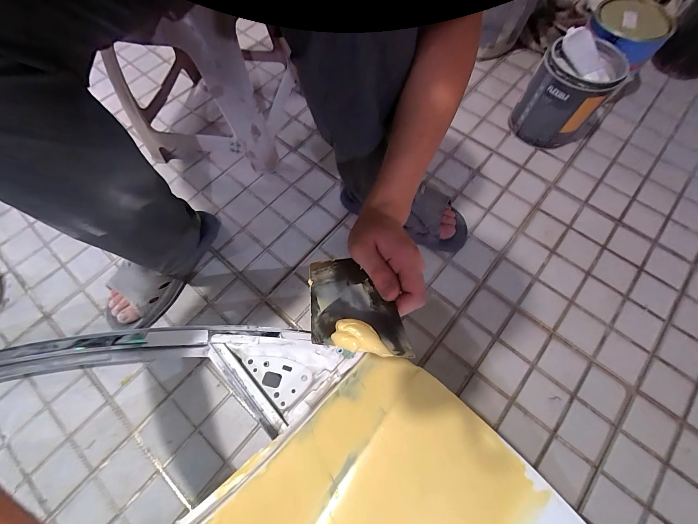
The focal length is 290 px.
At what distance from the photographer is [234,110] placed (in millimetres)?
573

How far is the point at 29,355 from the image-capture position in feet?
1.635

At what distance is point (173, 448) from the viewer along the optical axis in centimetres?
48.5

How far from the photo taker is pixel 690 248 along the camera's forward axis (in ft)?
1.991

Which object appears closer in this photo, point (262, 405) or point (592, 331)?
point (262, 405)

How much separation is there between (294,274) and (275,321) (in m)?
0.100

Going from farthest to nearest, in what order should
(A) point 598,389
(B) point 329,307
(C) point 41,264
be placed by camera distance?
(C) point 41,264
(A) point 598,389
(B) point 329,307

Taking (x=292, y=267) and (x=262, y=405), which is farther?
(x=292, y=267)

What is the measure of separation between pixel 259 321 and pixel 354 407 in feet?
0.912

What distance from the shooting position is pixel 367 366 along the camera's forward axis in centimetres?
39.5

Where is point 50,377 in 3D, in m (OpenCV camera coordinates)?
(-0.543, 0.209, 0.534)

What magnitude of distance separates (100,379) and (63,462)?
126 millimetres

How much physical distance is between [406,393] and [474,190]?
0.499 metres

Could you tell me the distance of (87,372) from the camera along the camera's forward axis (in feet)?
1.763

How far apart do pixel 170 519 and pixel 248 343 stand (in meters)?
0.302

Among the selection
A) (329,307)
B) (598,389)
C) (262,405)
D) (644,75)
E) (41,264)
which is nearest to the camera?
(329,307)

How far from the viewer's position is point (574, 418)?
49.7 centimetres

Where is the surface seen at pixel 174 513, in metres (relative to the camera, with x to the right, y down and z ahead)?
(-0.273, 0.394, 0.459)

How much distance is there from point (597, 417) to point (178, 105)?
46.05 inches

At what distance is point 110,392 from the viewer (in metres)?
0.525

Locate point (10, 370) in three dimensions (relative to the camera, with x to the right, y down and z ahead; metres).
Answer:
(-0.572, 0.183, 0.496)

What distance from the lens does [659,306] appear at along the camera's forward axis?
1.858 feet

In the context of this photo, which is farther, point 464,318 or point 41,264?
point 41,264
